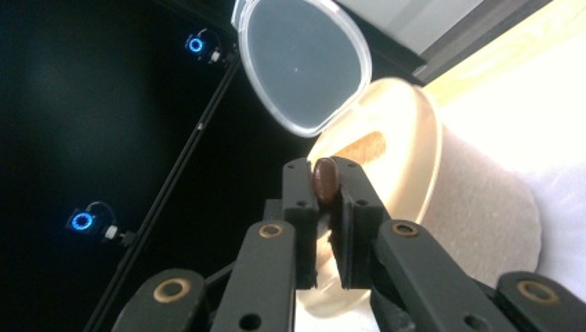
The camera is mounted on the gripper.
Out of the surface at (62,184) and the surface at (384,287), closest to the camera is the surface at (384,287).
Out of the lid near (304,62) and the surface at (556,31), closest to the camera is the lid near (304,62).
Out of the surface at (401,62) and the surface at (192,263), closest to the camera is the surface at (192,263).
